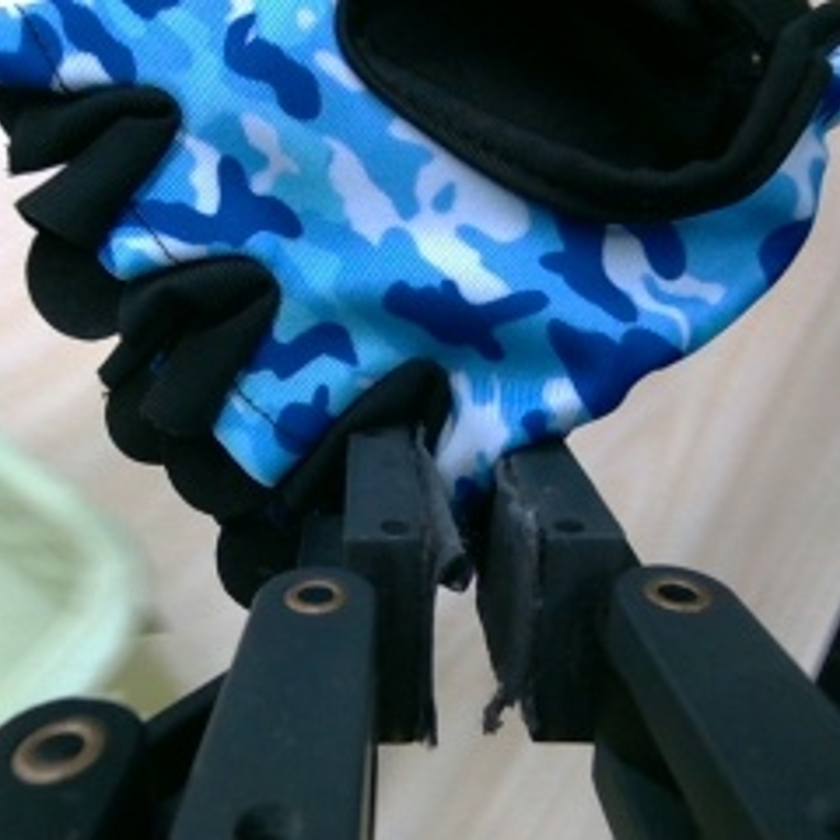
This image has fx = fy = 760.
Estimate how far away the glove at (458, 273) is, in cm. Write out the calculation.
Actual size ≈ 9.1 cm
Edge pixels: (29, 273), (778, 273)
Size in pixels = 778 − 29 = 749 px
Distance from the camera = focal length × actual size ÷ size in pixels = 760 × 9.1 ÷ 749 = 9.2 cm
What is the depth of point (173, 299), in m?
0.090
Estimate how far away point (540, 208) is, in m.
0.088
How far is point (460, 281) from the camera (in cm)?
8.8
